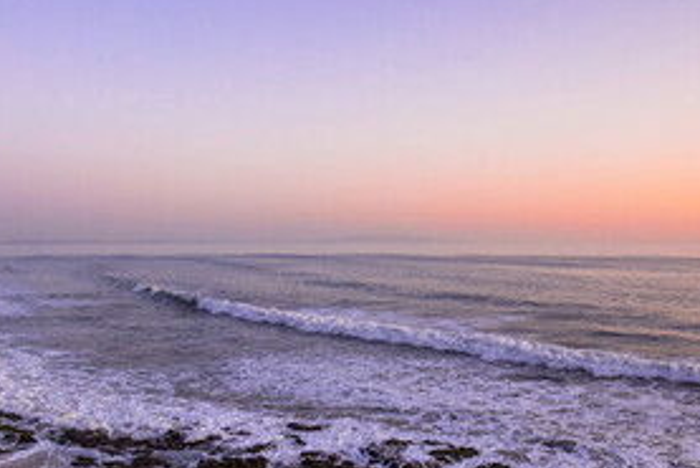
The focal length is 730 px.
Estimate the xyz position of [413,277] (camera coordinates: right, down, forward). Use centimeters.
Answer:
(611, 491, 7773)

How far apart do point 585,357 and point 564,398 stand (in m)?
6.84

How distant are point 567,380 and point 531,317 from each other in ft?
55.8

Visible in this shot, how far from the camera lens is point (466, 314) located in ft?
153

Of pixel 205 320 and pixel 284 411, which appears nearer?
pixel 284 411

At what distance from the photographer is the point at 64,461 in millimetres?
15920

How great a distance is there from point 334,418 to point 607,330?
22966mm

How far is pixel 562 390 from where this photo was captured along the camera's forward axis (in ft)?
86.7

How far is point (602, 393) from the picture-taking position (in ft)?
85.9

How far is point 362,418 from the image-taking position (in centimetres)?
2135

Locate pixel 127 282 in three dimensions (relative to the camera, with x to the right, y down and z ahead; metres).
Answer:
(-23.13, 5.11, 73.16)

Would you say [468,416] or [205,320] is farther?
[205,320]

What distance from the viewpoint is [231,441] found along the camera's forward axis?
18.2 meters

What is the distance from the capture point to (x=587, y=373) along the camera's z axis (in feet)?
97.9

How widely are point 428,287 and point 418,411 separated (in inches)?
1706

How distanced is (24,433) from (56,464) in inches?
114

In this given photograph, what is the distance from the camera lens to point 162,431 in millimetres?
18862

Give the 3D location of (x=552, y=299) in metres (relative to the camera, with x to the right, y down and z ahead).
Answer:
(13.78, 5.03, 54.22)

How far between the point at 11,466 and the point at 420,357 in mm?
20356

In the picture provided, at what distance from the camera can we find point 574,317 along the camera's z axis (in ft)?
147
